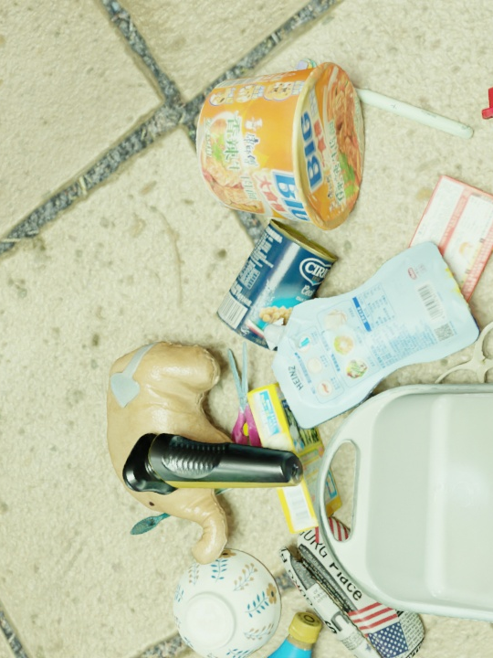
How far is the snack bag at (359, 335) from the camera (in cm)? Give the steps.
Endpoints: (277, 382), (460, 290)
True size ≈ 19.0 cm
Apparent size = √((460 − 277)² + (382 − 290)²) = 205 px
Focal length ≈ 840 px
Depth = focal length × true size / apparent size = 840 × 19.0 / 205 = 77.9 cm
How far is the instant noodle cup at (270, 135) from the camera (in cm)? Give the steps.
Endpoints: (196, 146), (365, 146)
True size ≈ 15.8 cm
Apparent size = 365 − 196 = 169 px
Depth = focal length × true size / apparent size = 840 × 15.8 / 169 = 78.5 cm
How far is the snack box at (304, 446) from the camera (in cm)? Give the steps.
Endpoints: (271, 383), (317, 525)
True size ≈ 14.5 cm
Apparent size = √((317 − 271)² + (525 − 383)²) = 149 px
Depth = focal length × true size / apparent size = 840 × 14.5 / 149 = 81.7 cm
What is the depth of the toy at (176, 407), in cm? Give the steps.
Endpoints: (191, 345), (199, 563)
True size ≈ 22.2 cm
Apparent size = √((199 − 191)² + (563 − 345)²) = 218 px
Depth = focal length × true size / apparent size = 840 × 22.2 / 218 = 85.5 cm
